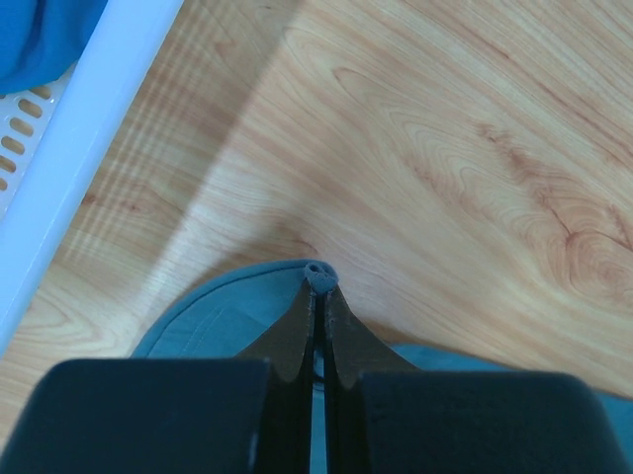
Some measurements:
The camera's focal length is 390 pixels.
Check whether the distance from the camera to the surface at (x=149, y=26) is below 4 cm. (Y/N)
N.

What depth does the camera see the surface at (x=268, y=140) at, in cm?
Roughly 19.7 cm from the viewpoint.

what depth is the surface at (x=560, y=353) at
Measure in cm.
Its depth is about 24.2 cm.

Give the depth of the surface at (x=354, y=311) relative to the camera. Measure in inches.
Its depth is about 8.7 in.

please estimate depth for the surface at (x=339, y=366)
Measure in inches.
2.9 in, roughly.

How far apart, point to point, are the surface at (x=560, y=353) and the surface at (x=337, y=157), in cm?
Best guess: 18.8 cm.

